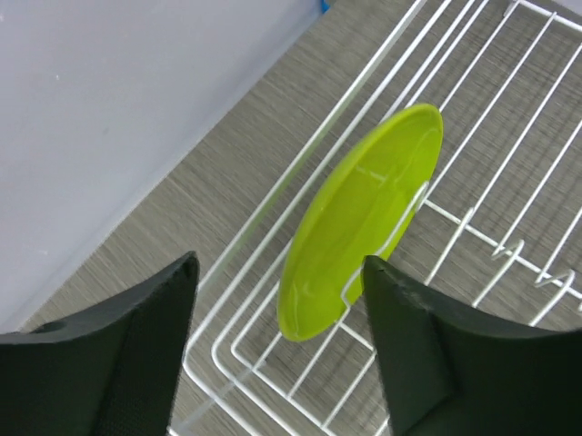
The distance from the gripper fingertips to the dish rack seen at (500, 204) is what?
204 mm
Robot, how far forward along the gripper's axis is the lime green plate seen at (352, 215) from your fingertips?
38 mm
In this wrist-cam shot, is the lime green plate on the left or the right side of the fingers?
Right
